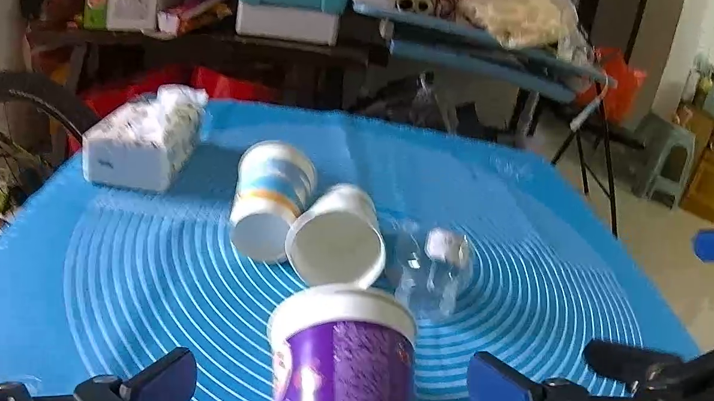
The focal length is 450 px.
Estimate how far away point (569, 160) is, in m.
1.91
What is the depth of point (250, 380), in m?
0.24
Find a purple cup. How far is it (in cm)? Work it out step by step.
Location: (342, 344)
Opposite edges: (274, 381), (413, 379)
Size in the image = √((413 - 274)² + (381 - 379)²) = 139 px
Actual size ≈ 6.1 cm
Distance from the camera = focal length × actual size / size in the image = 450 × 6.1 / 139 = 19.7 cm
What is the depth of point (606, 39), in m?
2.56
